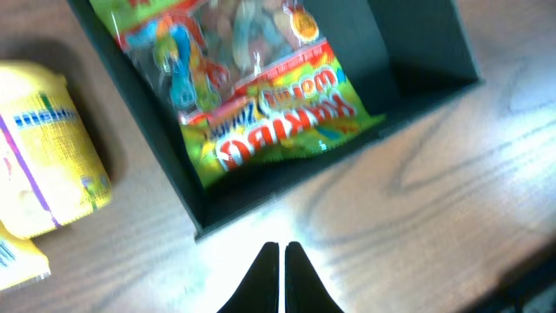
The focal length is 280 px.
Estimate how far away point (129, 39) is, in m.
0.179
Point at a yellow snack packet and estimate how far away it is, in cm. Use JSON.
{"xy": [55, 183], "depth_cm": 15.4}
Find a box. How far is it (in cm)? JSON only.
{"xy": [396, 38], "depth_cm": 22.7}
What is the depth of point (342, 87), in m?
0.219
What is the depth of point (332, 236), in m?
0.251
